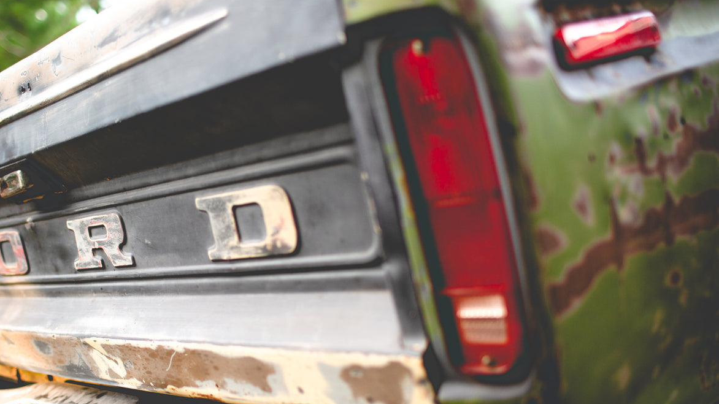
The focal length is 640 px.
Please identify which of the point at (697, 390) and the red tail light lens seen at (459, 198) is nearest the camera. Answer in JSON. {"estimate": "red tail light lens seen at (459, 198)"}
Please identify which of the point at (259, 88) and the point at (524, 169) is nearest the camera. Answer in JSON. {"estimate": "point at (524, 169)"}
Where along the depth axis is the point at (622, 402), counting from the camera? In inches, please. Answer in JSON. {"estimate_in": 30.3}
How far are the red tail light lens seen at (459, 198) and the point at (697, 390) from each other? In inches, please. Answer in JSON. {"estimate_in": 17.8}
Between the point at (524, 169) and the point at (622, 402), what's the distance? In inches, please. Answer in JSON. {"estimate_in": 12.5}
